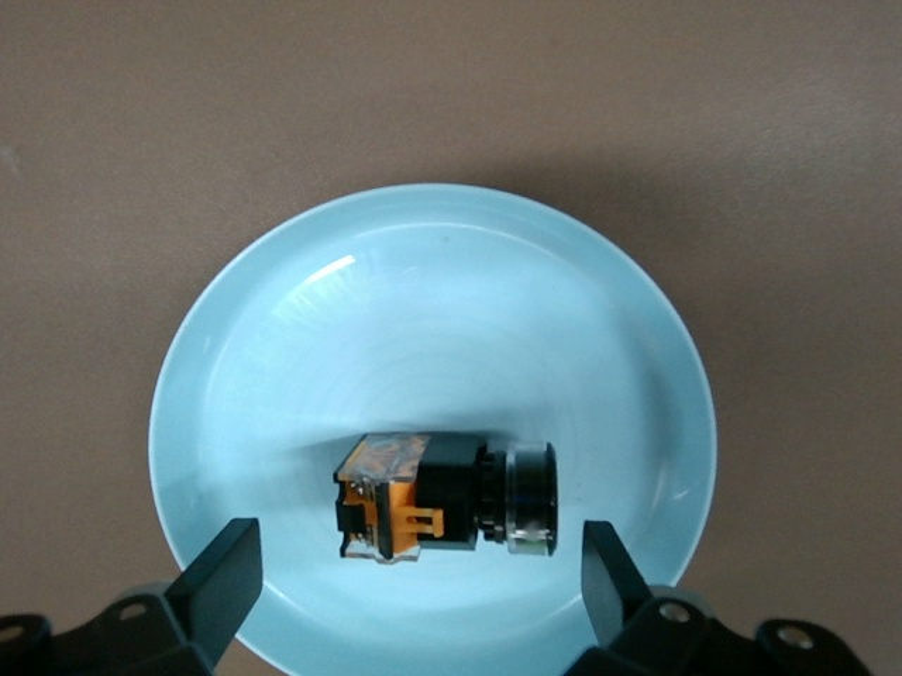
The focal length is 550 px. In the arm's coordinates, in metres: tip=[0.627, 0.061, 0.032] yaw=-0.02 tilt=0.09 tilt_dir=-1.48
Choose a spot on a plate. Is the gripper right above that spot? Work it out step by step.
Plate: at (424, 324)
Spot straight below the gripper: (421, 550)
Error right in the picture ≈ 0.002 m
Error up in the picture ≈ 0.065 m
Picture right, in the arm's axes = (cos(yaw), sin(yaw)) = (cos(-0.02), sin(-0.02)) = (1.000, -0.020)
Picture up, in the arm's axes = (-sin(yaw), cos(yaw)) = (0.020, 1.000)
Move = error right * picture right + error up * picture up = 0.002 * (1.000, -0.020) + 0.065 * (0.020, 1.000) = (0.003, 0.065) m
New position = tip + move = (0.627, 0.061) + (0.003, 0.065) = (0.630, 0.126) m
Length of the move = sqrt(0.003^2 + 0.065^2) = 0.065 m
Lined up (within 0.02 m)? 0.065 >= 0.02, so no
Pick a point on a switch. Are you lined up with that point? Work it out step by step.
Switch: at (444, 496)
Spot straight below the gripper: (421, 550)
Error right in the picture ≈ 0.008 m
Error up in the picture ≈ 0.018 m
Picture right, in the arm's axes = (cos(yaw), sin(yaw)) = (cos(-0.02), sin(-0.02)) = (1.000, -0.020)
Picture up, in the arm's axes = (-sin(yaw), cos(yaw)) = (0.020, 1.000)
Move = error right * picture right + error up * picture up = 0.008 * (1.000, -0.020) + 0.018 * (0.020, 1.000) = (0.008, 0.018) m
New position = tip + move = (0.627, 0.061) + (0.008, 0.018) = (0.635, 0.079) m
Length of the move = sqrt(0.008^2 + 0.018^2) = 0.01970 m
Lined up (within 0.02 m)? 0.01970 < 0.02, so yes
